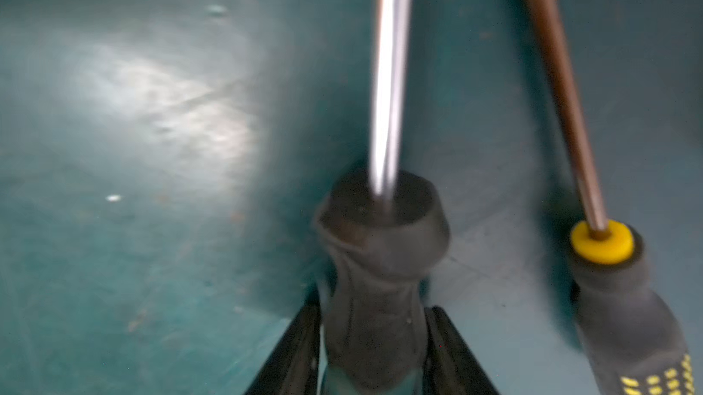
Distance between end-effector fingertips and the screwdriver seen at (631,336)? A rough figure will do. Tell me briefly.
Right now, the screwdriver seen at (631,336) is 8 cm from the gripper tips.

